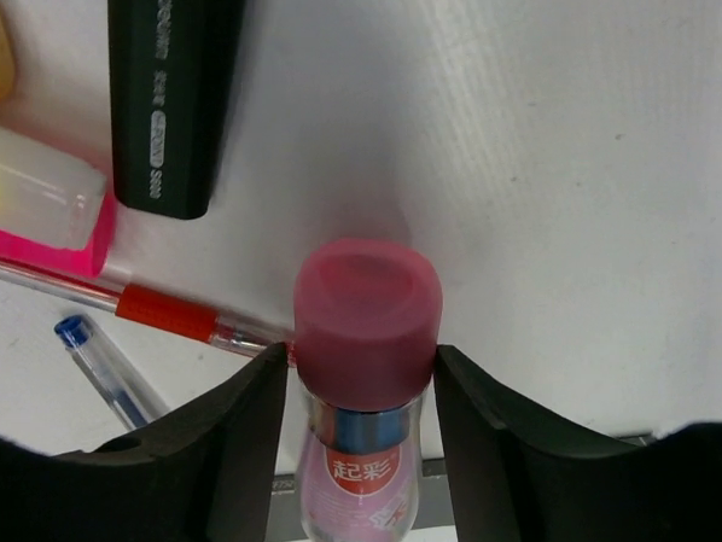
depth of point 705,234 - 15.6 cm.
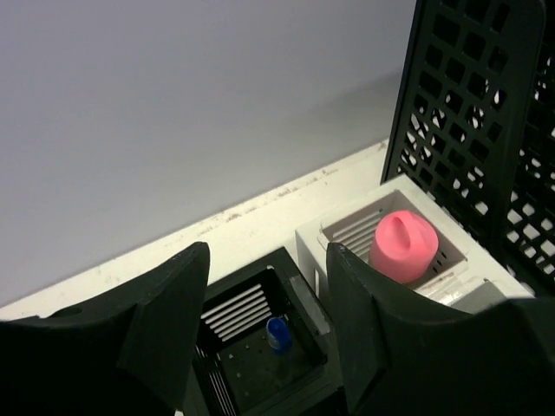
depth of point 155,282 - 9.7 cm.
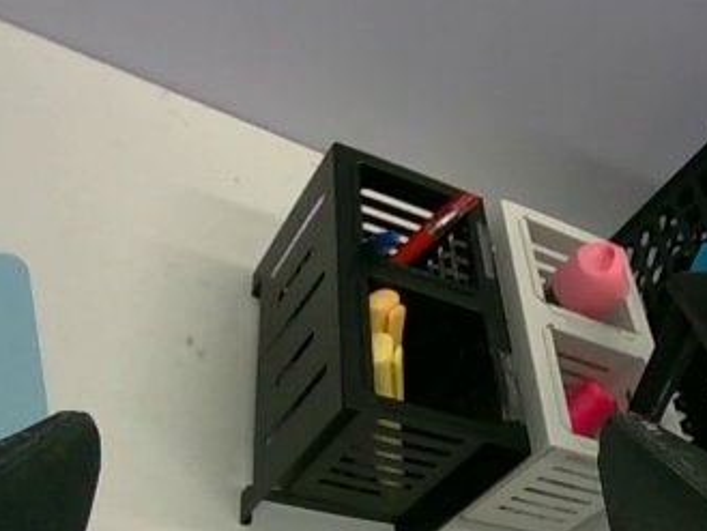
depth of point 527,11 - 62.4 cm.
